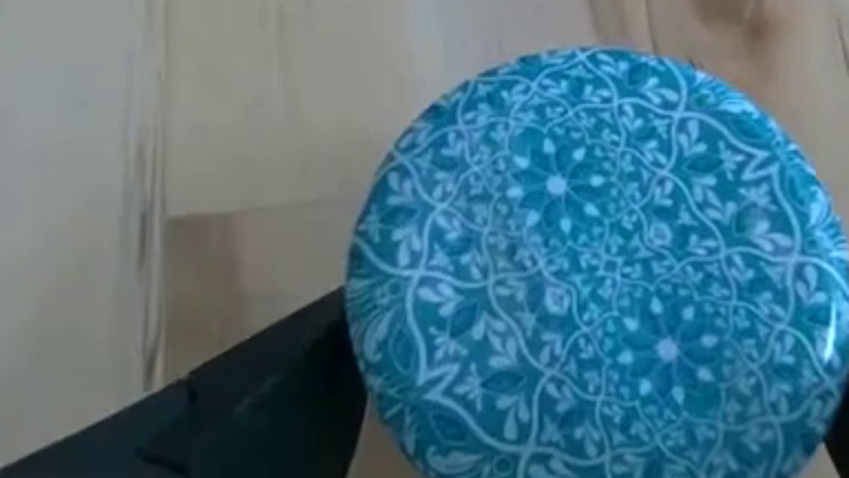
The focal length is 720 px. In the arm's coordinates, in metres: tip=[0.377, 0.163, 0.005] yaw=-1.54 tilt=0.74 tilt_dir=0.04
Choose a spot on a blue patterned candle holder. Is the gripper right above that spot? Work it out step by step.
Blue patterned candle holder: pixel (600, 279)
Spot straight below the gripper: (598, 315)
Gap right in the image ≈ -0.002 m
Gap up in the image ≈ -0.004 m
Image right, in the arm's axes = (cos(yaw), sin(yaw)) = (cos(-1.54), sin(-1.54)) = (0.031, -1.000)
Image up, in the arm's axes = (-sin(yaw), cos(yaw)) = (1.000, 0.031)
Move = gap right × image right + gap up × image up = -0.002 × (0.031, -1.000) + (-0.004) × (1.000, 0.031) = (-0.004, 0.002) m
New position = tip + move = (0.377, 0.163) + (-0.004, 0.002) = (0.373, 0.165) m
Length of the move = √((-0.004)² + 0.002²) = 0.004 m
Lined up (within 0.02 m)? 0.004 < 0.02, so yes
